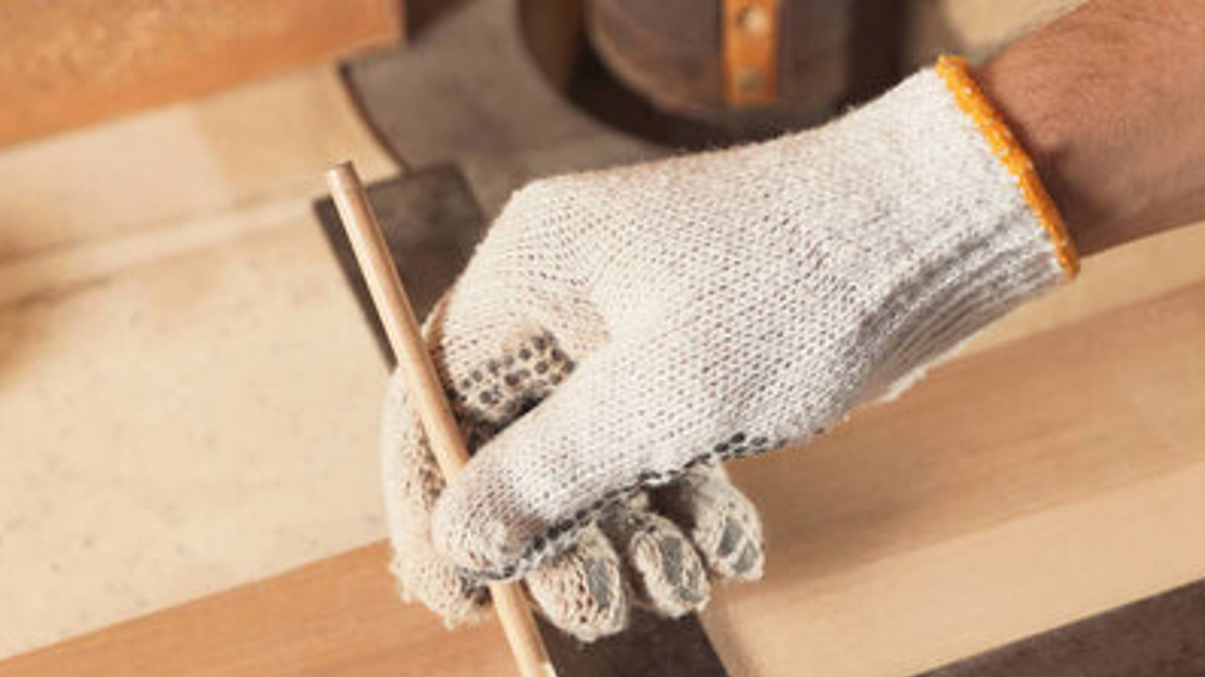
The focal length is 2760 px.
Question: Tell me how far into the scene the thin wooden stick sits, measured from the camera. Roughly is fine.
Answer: 70 centimeters.

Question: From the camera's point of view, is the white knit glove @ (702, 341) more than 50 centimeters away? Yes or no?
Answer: Yes.

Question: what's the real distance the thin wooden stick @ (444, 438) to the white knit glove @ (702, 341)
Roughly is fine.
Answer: 7 centimeters.

